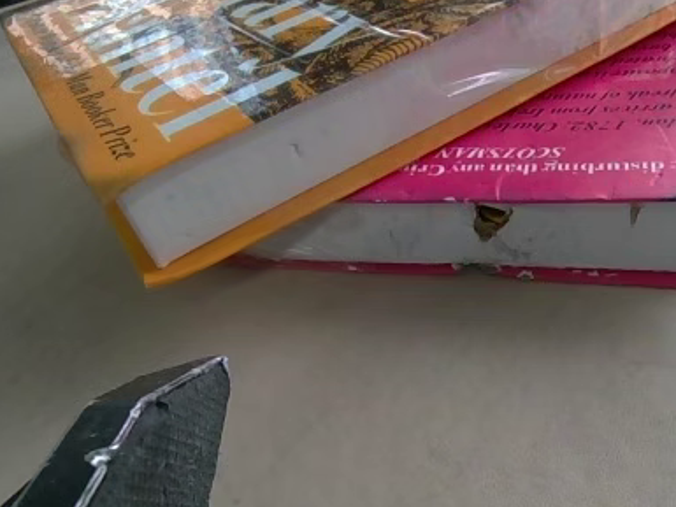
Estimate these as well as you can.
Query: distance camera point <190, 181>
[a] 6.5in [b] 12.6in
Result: [a] 6.5in
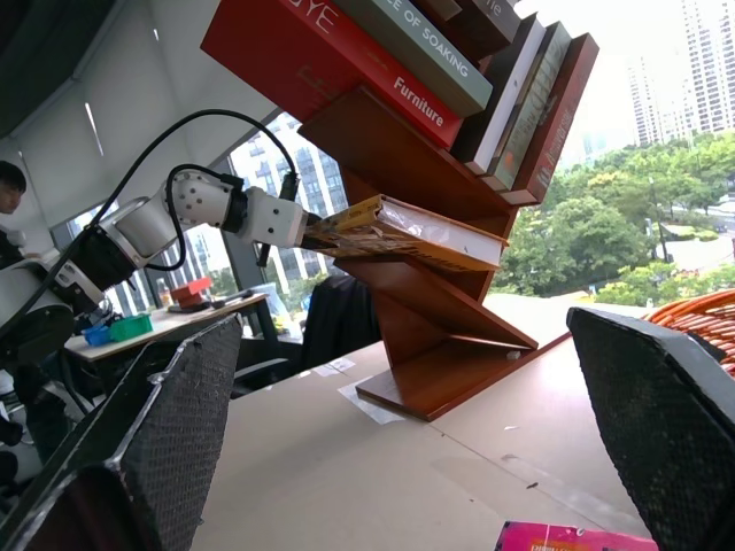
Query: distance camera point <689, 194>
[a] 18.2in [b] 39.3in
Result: [b] 39.3in
